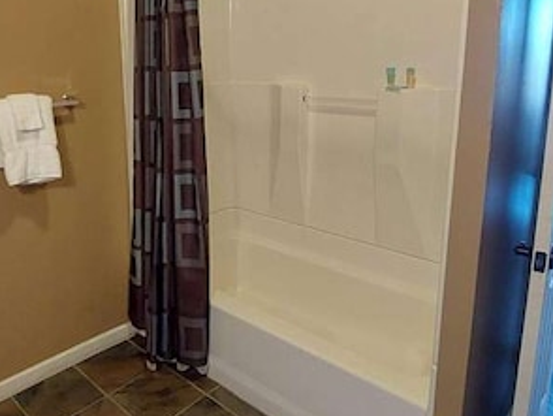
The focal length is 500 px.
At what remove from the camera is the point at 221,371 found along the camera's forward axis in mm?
2170

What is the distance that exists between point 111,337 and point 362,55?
1.72 meters

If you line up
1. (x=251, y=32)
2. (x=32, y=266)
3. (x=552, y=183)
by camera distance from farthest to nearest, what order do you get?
(x=251, y=32) → (x=32, y=266) → (x=552, y=183)

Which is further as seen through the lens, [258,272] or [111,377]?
[258,272]

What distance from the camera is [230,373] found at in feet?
7.01

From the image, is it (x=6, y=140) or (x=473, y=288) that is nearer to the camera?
(x=473, y=288)

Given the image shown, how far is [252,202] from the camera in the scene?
258 cm

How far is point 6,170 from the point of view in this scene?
164 centimetres

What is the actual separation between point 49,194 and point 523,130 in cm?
168

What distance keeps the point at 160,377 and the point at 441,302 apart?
1.29 meters

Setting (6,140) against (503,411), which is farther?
(503,411)

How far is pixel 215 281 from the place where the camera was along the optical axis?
2.42m

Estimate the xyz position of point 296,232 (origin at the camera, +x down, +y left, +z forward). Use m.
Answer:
(0.11, -0.07, 2.48)

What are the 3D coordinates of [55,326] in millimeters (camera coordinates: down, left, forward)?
(521, 981, 2084)

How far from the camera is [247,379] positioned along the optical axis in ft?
6.82

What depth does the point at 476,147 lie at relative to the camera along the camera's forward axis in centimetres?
128

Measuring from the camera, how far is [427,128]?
204 cm

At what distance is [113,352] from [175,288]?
1.76ft

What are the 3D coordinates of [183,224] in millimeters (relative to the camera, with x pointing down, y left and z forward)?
(65, 393, 2000)

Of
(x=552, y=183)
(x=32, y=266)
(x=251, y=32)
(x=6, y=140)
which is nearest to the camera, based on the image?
(x=552, y=183)

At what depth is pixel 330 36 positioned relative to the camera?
219cm

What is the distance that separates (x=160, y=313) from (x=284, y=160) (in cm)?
92

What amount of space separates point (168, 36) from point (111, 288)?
1197mm
